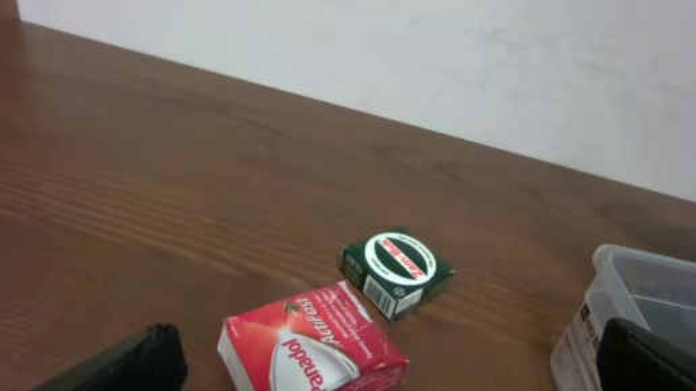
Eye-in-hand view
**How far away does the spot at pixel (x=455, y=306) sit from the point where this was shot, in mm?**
339 mm

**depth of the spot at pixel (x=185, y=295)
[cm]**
30.1 cm

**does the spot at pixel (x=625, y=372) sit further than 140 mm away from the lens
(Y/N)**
N

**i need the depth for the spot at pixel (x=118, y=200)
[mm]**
366 mm

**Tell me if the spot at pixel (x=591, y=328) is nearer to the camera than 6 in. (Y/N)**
N

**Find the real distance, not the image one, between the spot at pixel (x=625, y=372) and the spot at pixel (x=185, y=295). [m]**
0.281 m

